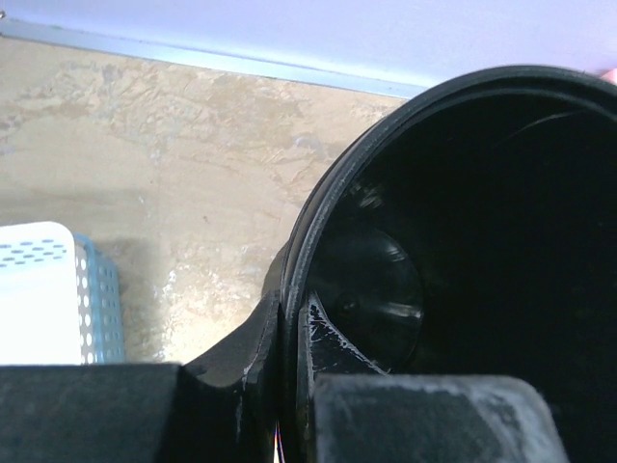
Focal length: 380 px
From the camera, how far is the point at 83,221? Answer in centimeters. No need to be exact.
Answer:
39 cm
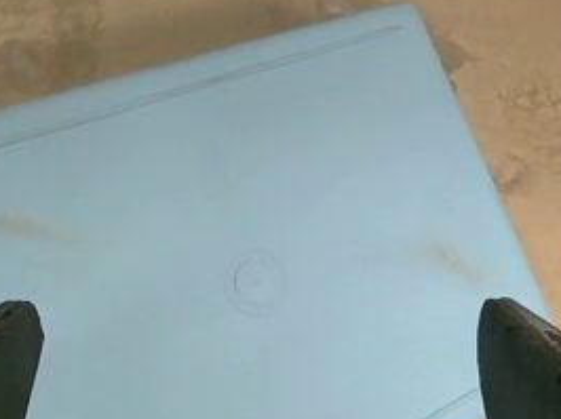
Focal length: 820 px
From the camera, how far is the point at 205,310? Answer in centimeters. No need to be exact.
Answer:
31 cm
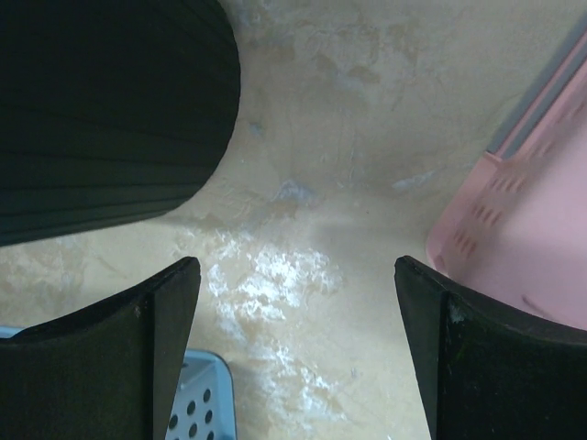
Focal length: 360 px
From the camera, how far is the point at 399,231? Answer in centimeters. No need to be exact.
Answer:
20 cm
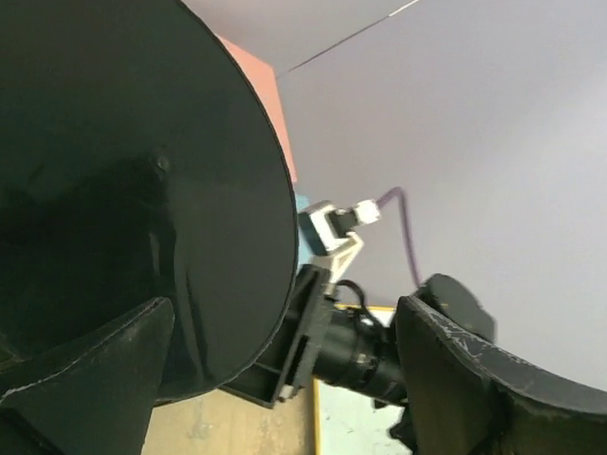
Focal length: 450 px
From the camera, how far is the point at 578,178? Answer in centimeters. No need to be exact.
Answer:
63 cm
